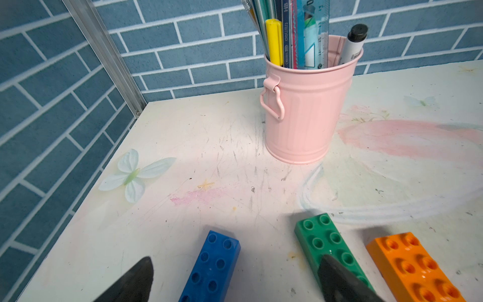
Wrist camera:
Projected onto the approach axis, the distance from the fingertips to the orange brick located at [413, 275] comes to 1.5 cm.
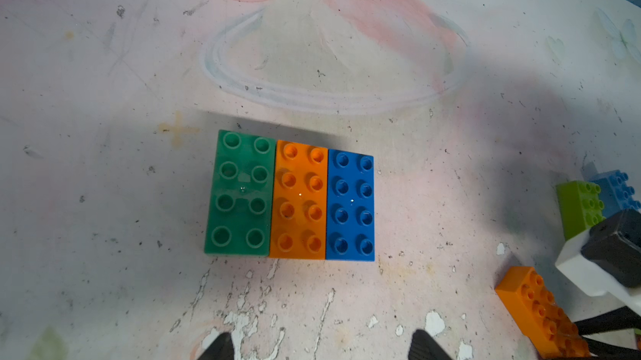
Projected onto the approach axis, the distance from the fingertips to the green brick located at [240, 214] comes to 5.4 cm.
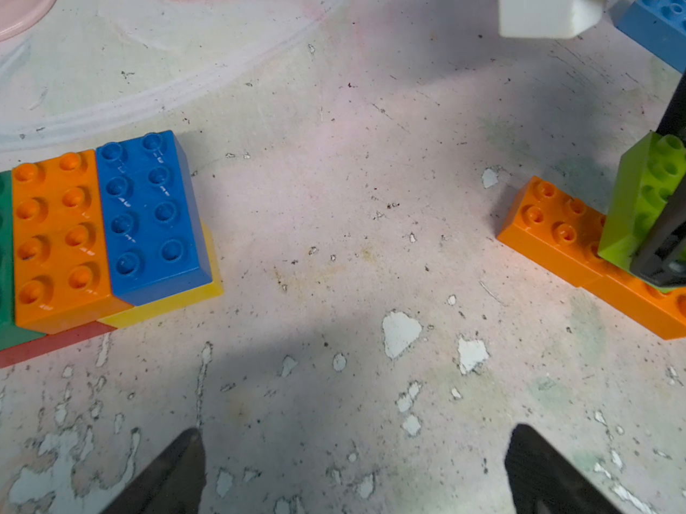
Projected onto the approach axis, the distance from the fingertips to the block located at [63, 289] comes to 4.7 cm.
